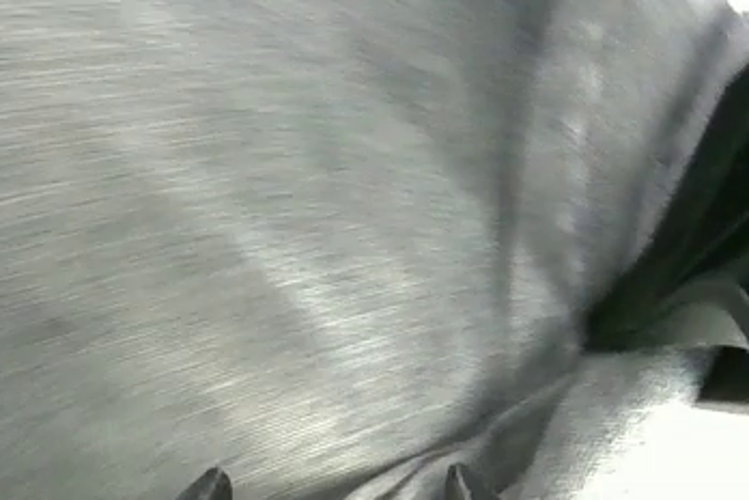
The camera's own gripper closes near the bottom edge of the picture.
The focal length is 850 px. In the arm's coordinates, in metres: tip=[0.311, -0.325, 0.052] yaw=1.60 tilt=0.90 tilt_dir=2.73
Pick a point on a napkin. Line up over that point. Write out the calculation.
Napkin: at (177, 177)
Going straight down, the gripper lands at: (245, 446)
Offset right in the picture ≈ -0.015 m
Offset up in the picture ≈ 0.055 m
Picture right, in the arm's axes = (cos(yaw), sin(yaw)) = (cos(1.60), sin(1.60)) = (-0.029, 1.000)
Picture up, in the arm's axes = (-sin(yaw), cos(yaw)) = (-1.000, -0.029)
Move = offset right × picture right + offset up × picture up = -0.015 × (-0.029, 1.000) + 0.055 × (-1.000, -0.029) = (-0.055, -0.017) m
Goal = tip + move = (0.311, -0.325) + (-0.055, -0.017) = (0.256, -0.342) m
Length of the move = √((-0.055)² + (-0.017)²) = 0.058 m
Lined up already (within 0.02 m)? 0.058 ≥ 0.02, so no
